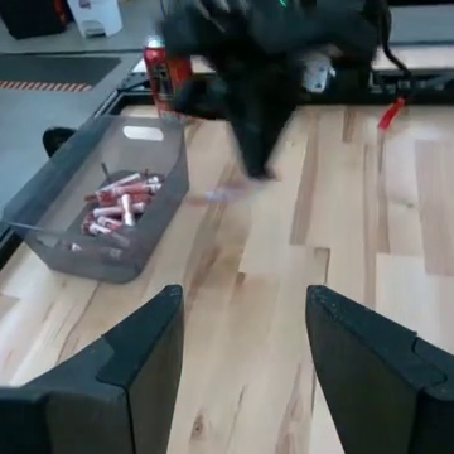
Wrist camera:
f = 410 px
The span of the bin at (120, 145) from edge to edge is 21.8 cm.
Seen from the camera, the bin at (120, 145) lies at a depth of 54.4 cm.
